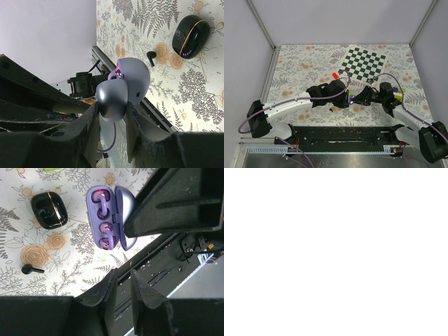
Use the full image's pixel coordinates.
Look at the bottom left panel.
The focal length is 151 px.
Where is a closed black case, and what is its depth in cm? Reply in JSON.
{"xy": [49, 210], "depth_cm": 21.7}
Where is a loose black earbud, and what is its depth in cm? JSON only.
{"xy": [29, 270], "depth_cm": 23.1}
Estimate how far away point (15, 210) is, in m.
0.22
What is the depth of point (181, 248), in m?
0.37
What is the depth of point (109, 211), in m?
0.14
